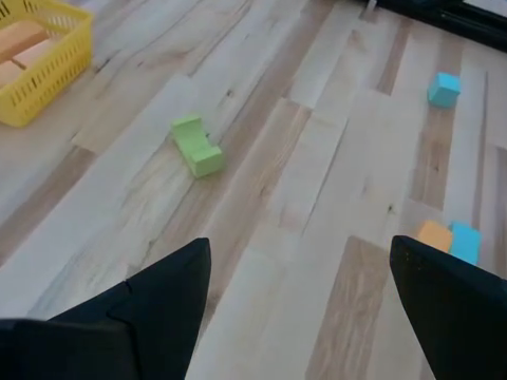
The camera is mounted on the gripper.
**Which side of the orange block @ [436, 236] would I tap, left or right as seen in the image, to move it farther from the notched light green block @ [204, 156]?**
left

**After rotating this photo by 360 degrees, is the notched light green block @ [204, 156] to the left or right of the orange block @ [436, 236]?**
left

